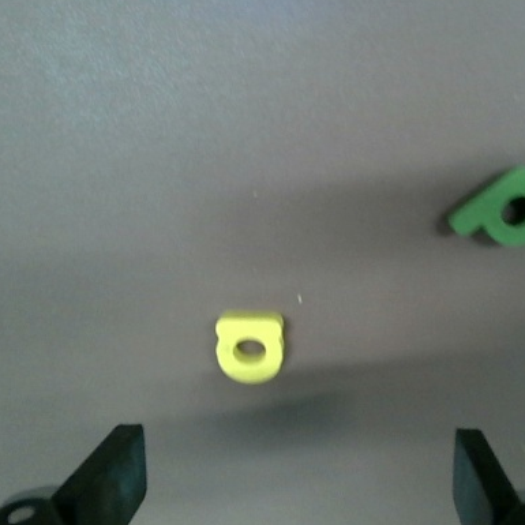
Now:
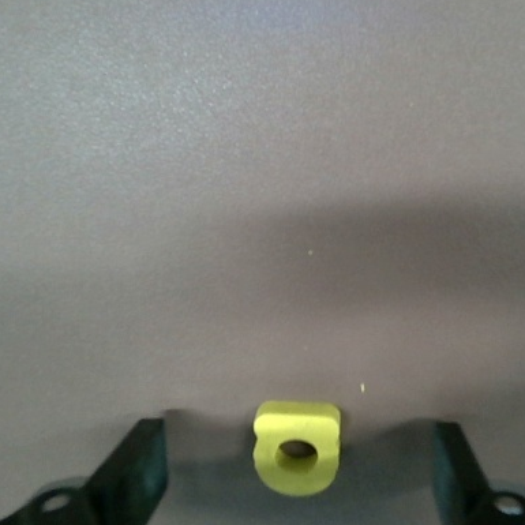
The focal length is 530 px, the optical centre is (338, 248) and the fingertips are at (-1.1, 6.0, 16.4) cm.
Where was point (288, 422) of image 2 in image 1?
[242, 326]
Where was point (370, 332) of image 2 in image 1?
[304, 255]
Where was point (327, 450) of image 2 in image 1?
[273, 347]
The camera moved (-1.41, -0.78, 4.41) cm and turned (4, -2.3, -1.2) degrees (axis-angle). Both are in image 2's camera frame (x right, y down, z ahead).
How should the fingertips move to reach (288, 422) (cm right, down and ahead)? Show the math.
Same point in image 1: (242, 326)
Lens distortion: small
Corrected for the turn = (242, 326) rotated by (-4, 2.3, 1.2) degrees = (261, 362)
Parallax in y = 362 - 422 = -60 px
Pixels from centre = 362 - 248 = 114 px
Depth = (focal length * move down - pixels from centre * move ahead) / parallax = (530 * (-0.78) - 114 * 4.41) / (-60) = (-413.4 - 502.74) / (-60) = -916.14 / (-60) = 15.3 cm
Right of the camera = (x - centre x) * depth / focal length = (288 - 338) * 15.3 / 530 = -1.4 cm
Down from the camera = (y - centre y) * depth / focal length = (422 - 248) * 15.3 / 530 = 5.0 cm
From the fingertips = (right, down, depth) - fingertips = (-1.4, 5.0, 15.3) - (-1.1, 6.0, 16.4) = (-0.3, -1.0, -1.1) cm
Would the fingertips close on that exact spot? maybe
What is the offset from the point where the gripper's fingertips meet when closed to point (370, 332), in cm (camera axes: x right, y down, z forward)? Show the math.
Same point in image 1: (304, 255)
Lens distortion: small
Corrected for the turn = (304, 255) rotated by (-4, 2.3, 1.2) degrees = (325, 292)
Parallax in x = 325 - 370 = -45 px
Pixels from centre = 325 - 338 = -13 px
Depth = (focal length * move right - pixels from centre * move ahead) / parallax = (530 * (-1.41) - (-13) * 4.41) / (-45) = (-747.3 - (-57.33)) / (-45) = -689.97 / (-45) = 15.3 cm
Right of the camera = (x - centre x) * depth / focal length = (370 - 338) * 15.3 / 530 = 0.9 cm
Down from the camera = (y - centre y) * depth / focal length = (332 - 248) * 15.3 / 530 = 2.4 cm
From the fingertips = (right, down, depth) - fingertips = (0.9, 2.4, 15.3) - (-1.1, 6.0, 16.4) = (2.0, -3.6, -1.1) cm
Would the fingertips close on that exact spot? no
